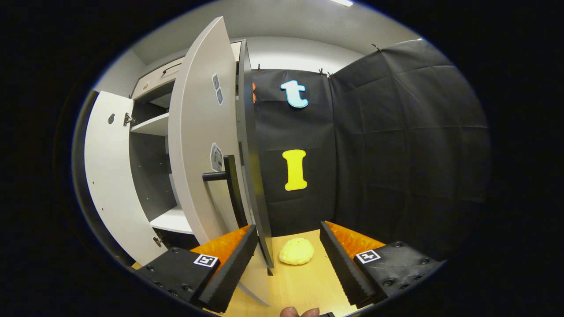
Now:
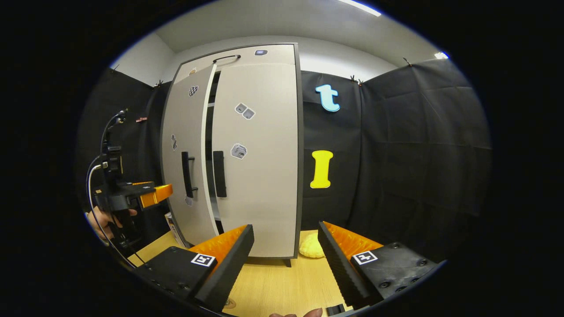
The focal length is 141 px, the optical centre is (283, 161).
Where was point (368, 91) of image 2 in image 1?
[338, 83]
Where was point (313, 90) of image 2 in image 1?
[278, 88]
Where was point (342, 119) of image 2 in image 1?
[312, 114]
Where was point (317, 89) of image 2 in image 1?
[282, 86]
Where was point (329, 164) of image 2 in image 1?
[303, 163]
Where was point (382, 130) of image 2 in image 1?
[356, 121]
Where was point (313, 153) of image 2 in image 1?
[284, 153]
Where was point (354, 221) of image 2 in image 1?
[340, 220]
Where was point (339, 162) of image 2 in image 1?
[313, 160]
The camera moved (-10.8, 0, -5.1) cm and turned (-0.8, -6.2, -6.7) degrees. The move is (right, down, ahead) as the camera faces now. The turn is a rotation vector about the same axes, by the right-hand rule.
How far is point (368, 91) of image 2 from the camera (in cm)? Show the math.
In image 1: (338, 83)
Lens distortion: too large to triangulate
Estimated depth ≈ 97.0 cm
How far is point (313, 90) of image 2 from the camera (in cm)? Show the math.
In image 1: (278, 88)
Lens distortion: too large to triangulate
Estimated depth ≈ 104.4 cm
